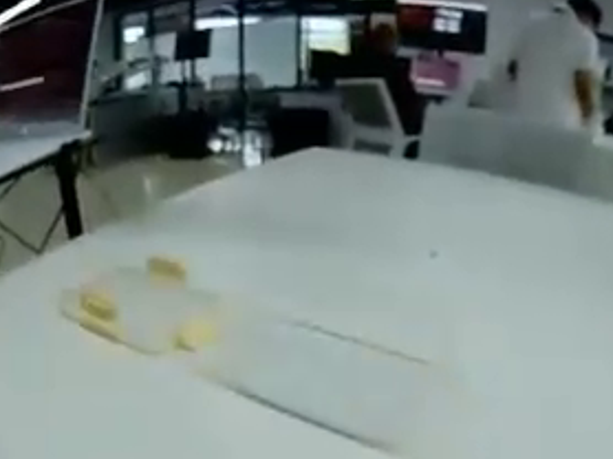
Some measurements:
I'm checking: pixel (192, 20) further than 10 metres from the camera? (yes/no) No.
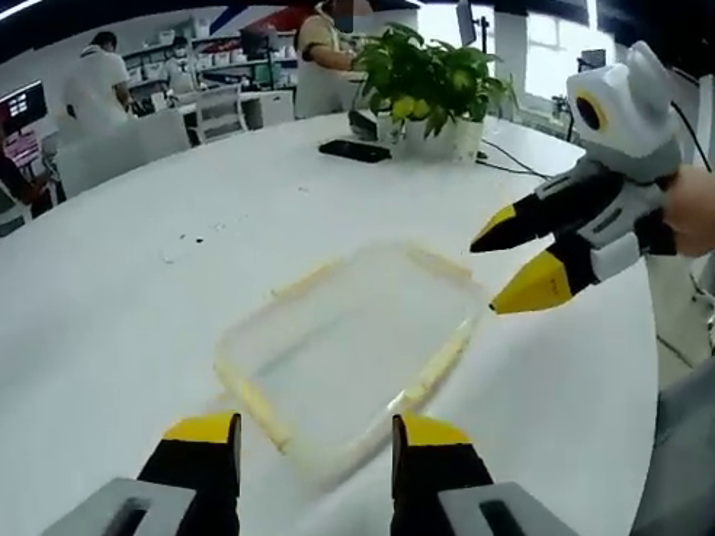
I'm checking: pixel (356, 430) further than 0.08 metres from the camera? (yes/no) Yes.
